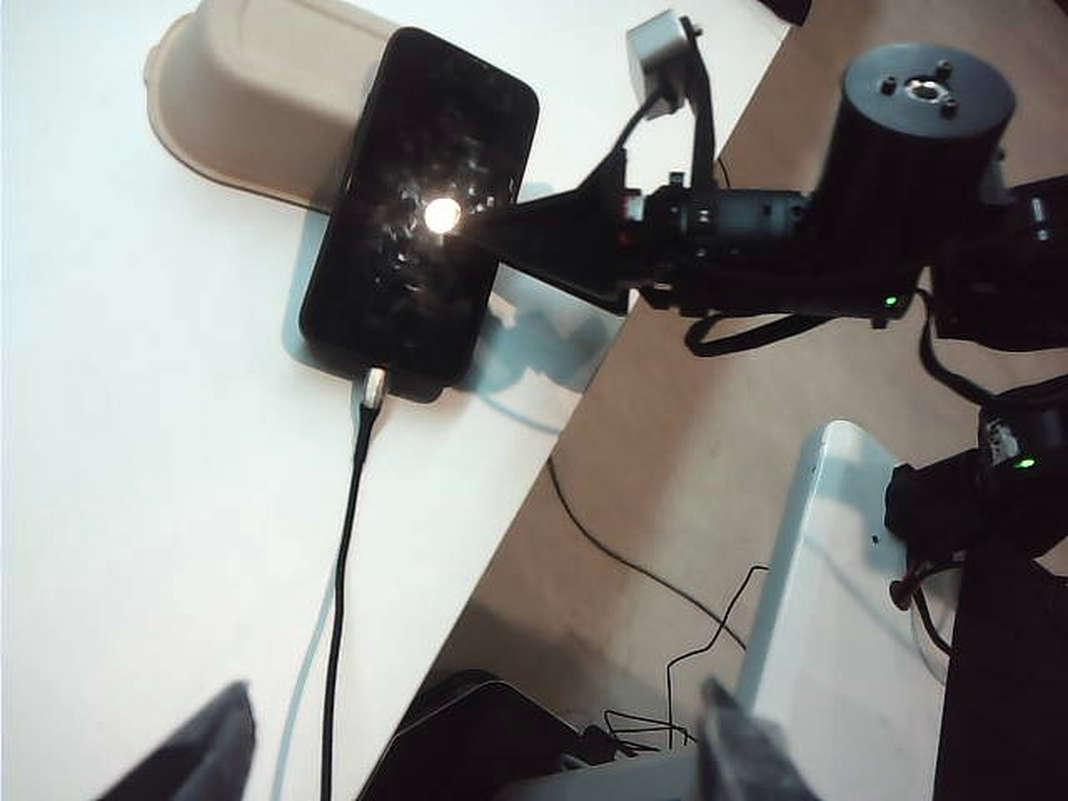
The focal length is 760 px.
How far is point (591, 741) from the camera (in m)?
1.02
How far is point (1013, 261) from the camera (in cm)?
28.9
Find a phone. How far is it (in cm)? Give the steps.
Pixel: (397, 291)
Edge pixels: (376, 363), (471, 56)
Apparent size = √((471 − 376)² + (363 − 56)²) = 321 px
Real size ≈ 16.4 cm
Depth = focal length × real size / apparent size = 760 × 16.4 / 321 = 38.8 cm
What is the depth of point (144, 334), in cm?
32.5
